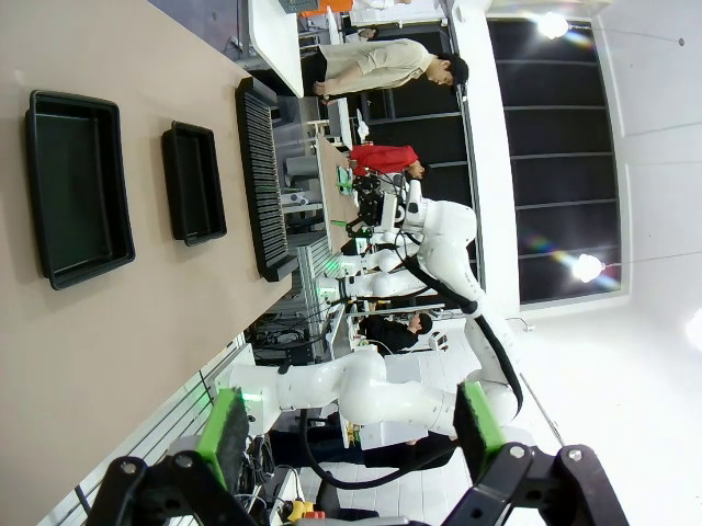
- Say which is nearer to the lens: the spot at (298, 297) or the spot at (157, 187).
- the spot at (157, 187)
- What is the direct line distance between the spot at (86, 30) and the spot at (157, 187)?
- 0.25 m
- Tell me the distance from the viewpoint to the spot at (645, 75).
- 3.43 m
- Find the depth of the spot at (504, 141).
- 4.74 m
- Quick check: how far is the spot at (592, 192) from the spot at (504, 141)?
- 1.54 m
